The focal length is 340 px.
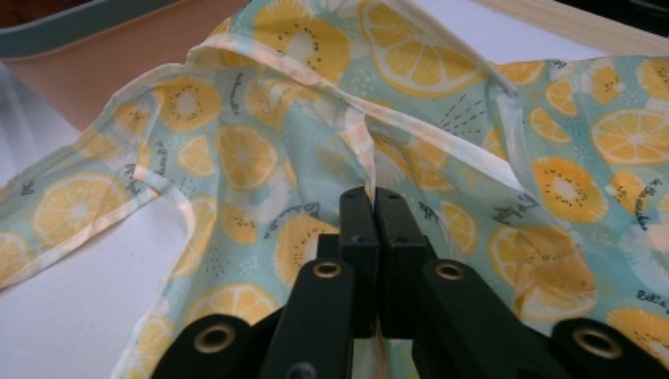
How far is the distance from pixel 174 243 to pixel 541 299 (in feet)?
0.672

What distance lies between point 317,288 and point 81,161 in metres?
0.242

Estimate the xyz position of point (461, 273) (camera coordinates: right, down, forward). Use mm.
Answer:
(26, 17, 69)

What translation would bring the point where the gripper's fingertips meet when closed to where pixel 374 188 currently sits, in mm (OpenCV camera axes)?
(5, -7, 5)

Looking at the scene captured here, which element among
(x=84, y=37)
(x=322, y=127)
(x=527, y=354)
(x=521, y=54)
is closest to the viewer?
(x=527, y=354)

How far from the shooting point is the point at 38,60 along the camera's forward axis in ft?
0.664

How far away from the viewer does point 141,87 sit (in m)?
0.219

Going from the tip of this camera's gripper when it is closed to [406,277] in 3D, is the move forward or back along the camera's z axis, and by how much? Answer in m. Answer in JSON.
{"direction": "back", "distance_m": 0.035}

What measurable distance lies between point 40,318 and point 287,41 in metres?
0.199

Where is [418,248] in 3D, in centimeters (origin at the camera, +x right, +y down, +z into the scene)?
(1.9, 1.3, 7.6)

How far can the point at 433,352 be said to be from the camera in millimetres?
64

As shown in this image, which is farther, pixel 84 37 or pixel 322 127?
pixel 84 37

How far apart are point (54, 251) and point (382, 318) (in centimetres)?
22.3

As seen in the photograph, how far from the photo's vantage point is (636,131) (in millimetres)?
219

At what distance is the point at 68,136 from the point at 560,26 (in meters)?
0.463

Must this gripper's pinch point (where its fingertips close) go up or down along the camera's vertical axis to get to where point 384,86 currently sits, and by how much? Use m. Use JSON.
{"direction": "up", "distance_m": 0.061}

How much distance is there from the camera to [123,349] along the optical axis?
16.8cm

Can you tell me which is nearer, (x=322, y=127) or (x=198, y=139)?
(x=322, y=127)

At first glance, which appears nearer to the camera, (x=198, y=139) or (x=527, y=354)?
(x=527, y=354)

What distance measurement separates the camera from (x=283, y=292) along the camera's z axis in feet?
0.605

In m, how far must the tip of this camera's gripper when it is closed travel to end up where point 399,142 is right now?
0.068

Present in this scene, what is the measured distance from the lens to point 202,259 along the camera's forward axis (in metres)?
0.190

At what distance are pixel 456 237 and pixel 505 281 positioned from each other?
0.033 meters

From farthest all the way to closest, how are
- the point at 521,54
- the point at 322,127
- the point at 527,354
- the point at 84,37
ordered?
the point at 521,54 > the point at 84,37 > the point at 322,127 > the point at 527,354

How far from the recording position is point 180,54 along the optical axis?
25.3cm

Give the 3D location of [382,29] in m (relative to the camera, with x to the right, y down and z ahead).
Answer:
(0.024, -0.079, 0.169)

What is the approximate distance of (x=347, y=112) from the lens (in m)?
0.163
